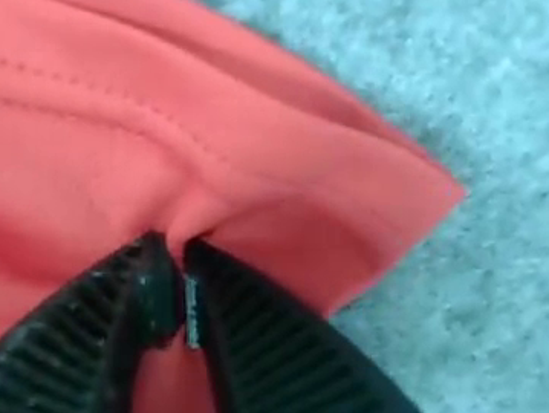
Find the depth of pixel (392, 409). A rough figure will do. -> Estimated at 9 cm.
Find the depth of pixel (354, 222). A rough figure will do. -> Estimated at 11 cm.
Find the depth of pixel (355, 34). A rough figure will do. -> Estimated at 10 cm.
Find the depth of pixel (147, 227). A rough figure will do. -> Estimated at 12 cm.
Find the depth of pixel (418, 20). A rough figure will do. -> Estimated at 10 cm.
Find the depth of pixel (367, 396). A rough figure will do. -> Estimated at 9 cm.
